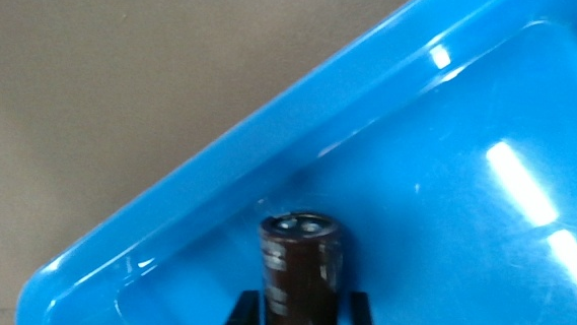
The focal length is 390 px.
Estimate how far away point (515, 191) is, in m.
0.140
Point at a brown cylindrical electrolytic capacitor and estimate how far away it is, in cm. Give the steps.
Pixel: (300, 241)
Opposite edges: (265, 304), (337, 301)
Apparent size = sqrt((337 - 265)**2 + (304 - 301)**2) = 72 px
True size ~ 2.6 cm
Distance from the camera = focal length * true size / apparent size = 390 * 2.6 / 72 = 14.1 cm
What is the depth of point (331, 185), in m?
0.149
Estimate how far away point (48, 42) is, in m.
0.158
